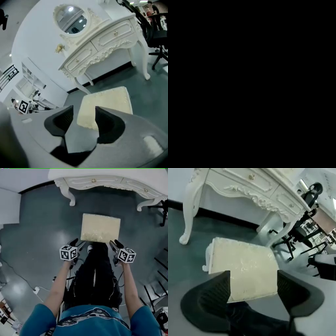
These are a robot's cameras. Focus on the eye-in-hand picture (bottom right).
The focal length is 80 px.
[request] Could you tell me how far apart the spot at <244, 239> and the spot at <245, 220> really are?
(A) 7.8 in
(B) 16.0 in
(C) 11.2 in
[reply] (C)
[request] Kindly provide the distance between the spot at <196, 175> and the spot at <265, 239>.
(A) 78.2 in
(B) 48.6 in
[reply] (B)
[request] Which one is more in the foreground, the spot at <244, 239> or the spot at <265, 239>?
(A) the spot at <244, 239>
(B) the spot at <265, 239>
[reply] (A)
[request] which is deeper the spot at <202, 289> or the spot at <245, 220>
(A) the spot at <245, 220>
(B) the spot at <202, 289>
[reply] (A)
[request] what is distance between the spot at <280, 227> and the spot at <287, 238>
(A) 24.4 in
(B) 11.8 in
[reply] (A)
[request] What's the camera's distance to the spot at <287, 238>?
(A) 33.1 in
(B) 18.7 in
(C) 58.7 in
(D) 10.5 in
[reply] (C)
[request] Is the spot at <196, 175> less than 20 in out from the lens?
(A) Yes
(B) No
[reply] (A)
